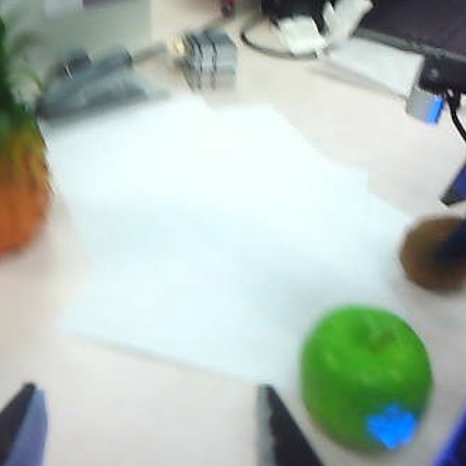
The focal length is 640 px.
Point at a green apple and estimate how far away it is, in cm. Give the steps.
Position in the image: (363, 366)
Edges: (301, 378), (431, 378)
Apparent span = 431 - 301 = 130 px
True span ≈ 7.5 cm
Distance = focal length · true span / apparent span = 640 · 7.5 / 130 = 36.9 cm
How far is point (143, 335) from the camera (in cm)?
46.4
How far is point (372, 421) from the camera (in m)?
0.36
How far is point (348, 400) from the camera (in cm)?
36.8
